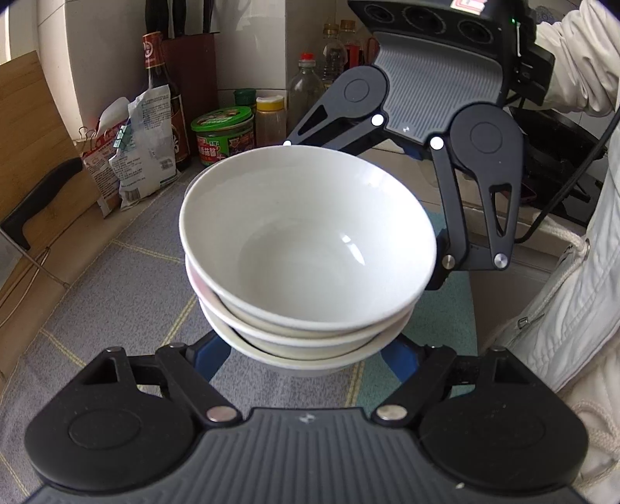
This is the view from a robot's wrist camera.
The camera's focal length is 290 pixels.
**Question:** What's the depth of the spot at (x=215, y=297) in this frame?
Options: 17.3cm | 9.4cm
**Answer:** 9.4cm

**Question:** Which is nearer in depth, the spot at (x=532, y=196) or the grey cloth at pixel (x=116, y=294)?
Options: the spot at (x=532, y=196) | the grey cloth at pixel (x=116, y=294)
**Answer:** the grey cloth at pixel (x=116, y=294)

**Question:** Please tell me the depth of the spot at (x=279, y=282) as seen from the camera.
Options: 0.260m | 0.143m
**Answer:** 0.143m

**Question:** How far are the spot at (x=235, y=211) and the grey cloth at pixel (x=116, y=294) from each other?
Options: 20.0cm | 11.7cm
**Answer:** 20.0cm

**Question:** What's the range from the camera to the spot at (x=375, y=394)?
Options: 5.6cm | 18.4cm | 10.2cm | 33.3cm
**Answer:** 18.4cm

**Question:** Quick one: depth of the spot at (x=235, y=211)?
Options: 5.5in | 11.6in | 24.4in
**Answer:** 5.5in

